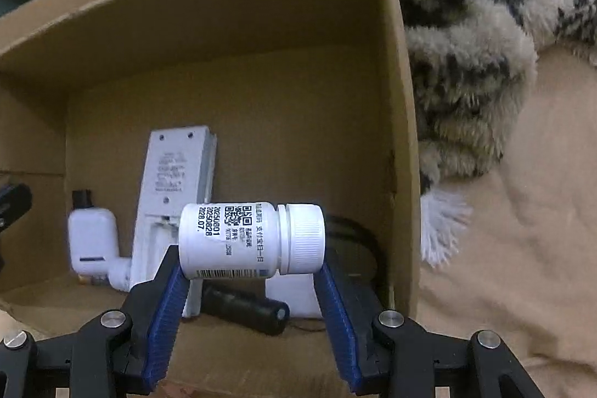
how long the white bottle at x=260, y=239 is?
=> Roughly 0.047 m at its longest.
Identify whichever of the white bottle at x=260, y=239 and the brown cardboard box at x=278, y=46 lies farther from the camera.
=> the brown cardboard box
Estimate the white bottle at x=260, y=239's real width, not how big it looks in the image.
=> It's about 0.025 m across.
